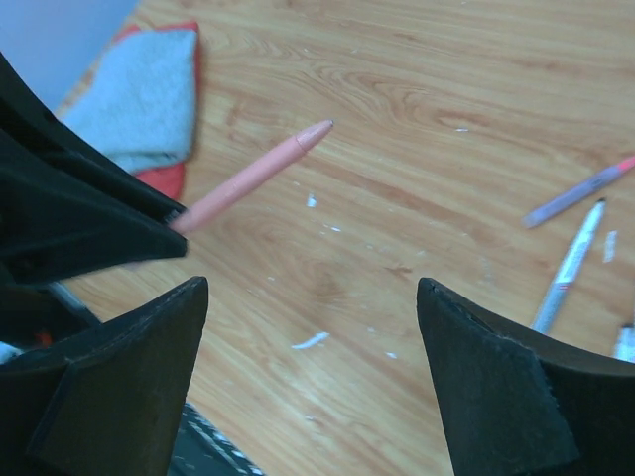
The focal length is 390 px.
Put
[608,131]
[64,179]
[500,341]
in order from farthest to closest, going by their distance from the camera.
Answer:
[608,131]
[64,179]
[500,341]

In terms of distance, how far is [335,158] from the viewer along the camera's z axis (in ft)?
1.311

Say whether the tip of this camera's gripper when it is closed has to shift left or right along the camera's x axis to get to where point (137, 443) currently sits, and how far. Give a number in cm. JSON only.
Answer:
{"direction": "left", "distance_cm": 3.5}

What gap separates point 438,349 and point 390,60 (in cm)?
37.7

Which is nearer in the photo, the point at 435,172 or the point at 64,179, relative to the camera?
the point at 64,179

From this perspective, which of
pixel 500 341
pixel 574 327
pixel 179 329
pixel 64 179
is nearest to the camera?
pixel 500 341

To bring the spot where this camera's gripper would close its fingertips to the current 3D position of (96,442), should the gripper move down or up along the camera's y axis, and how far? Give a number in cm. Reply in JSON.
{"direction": "down", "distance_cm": 2.0}

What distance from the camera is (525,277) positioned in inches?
11.92

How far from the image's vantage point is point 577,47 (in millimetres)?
356

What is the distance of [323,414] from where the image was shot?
0.316 metres

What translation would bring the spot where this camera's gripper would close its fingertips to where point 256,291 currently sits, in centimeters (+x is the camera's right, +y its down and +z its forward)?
(-5.0, 3.4, 22.6)

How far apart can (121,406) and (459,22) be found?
46.5 cm

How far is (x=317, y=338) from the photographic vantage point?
1.114 feet

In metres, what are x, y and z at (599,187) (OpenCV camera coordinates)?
(0.226, -0.038, 0.303)

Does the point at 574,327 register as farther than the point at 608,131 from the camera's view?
No

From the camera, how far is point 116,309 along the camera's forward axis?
0.424m

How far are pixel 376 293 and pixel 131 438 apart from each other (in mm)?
267

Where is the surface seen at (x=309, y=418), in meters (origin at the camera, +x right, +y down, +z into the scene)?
(-0.005, 0.152, 0.318)

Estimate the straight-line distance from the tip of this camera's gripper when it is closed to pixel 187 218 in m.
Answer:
0.079

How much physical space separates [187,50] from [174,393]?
49.7 cm

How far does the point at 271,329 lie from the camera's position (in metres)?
0.357

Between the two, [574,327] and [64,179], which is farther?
[574,327]

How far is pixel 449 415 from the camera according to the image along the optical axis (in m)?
0.115

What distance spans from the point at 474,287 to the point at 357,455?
162mm

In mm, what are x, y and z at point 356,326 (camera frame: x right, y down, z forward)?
(36, 79, 332)

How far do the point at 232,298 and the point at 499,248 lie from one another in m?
0.248

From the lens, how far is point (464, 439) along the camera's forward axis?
0.339ft
